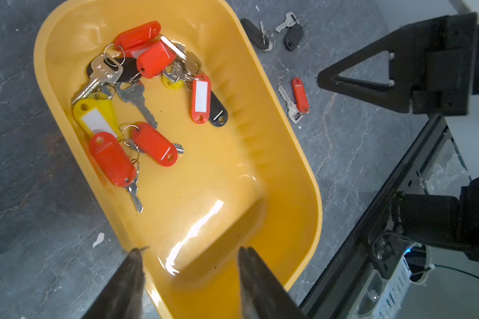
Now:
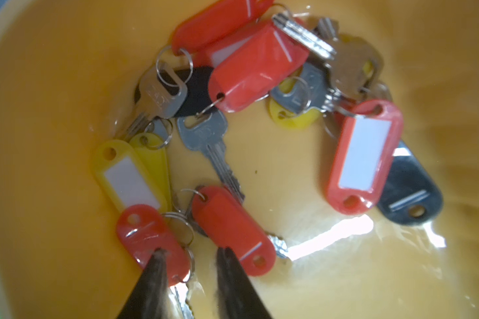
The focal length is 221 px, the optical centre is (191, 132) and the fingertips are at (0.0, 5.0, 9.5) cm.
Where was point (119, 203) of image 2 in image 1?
[91, 133]
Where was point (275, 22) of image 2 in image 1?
[162, 40]
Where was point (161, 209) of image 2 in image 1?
[113, 133]
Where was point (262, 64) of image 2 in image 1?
[159, 56]
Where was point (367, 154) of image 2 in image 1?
[203, 96]
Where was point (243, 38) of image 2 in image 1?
[147, 47]
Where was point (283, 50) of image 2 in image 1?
[166, 53]
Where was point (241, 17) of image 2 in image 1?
[146, 36]
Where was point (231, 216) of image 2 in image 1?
[153, 136]
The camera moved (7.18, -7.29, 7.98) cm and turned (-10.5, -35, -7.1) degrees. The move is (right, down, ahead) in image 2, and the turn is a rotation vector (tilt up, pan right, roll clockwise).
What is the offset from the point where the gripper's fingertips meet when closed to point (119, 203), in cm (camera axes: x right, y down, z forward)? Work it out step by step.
Same point in image 1: (91, 133)
Lens distortion: small
With the camera's turn undone = (91, 133) rotated by (10.5, 35, 7.1) degrees = (235, 89)
Disparity in x = 235 - 119 = 116 px
Pixels from centre = 235 - 191 = 44 px
Depth = (focal length · move right - pixels from centre · move ahead) / disparity = (221 · 7.18 - 44 · 7.98) / 116 = (1586.78 - 351.12) / 116 = 1235.66 / 116 = 10.7 cm
Right of the camera ≈ -3.5 cm
Down from the camera ≈ 3.2 cm
From the fingertips = (right, down, depth) - fingertips = (-3.5, 3.2, 10.7) - (0.0, 5.0, 9.5) = (-3.5, -1.8, 1.2) cm
If I closed now, would that point be between the fingertips? no
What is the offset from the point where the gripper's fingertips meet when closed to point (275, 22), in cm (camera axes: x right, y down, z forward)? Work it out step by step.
Same point in image 1: (162, 40)
Lens distortion: small
With the camera's turn undone = (162, 40) rotated by (10.5, 35, 7.1) degrees = (330, -25)
Disparity in x = 330 - 275 = 55 px
Pixels from centre = 330 - 191 = 139 px
Depth = (focal length · move right - pixels from centre · move ahead) / disparity = (221 · 7.18 - 139 · 7.98) / 55 = (1586.78 - 1109.22) / 55 = 477.56 / 55 = 8.7 cm
Right of the camera ≈ 3.3 cm
Down from the camera ≈ -4.1 cm
From the fingertips = (right, down, depth) - fingertips = (3.3, -4.1, 8.7) - (0.0, 5.0, 9.5) = (3.3, -9.1, -0.8) cm
If I closed now, would that point be between the fingertips? no
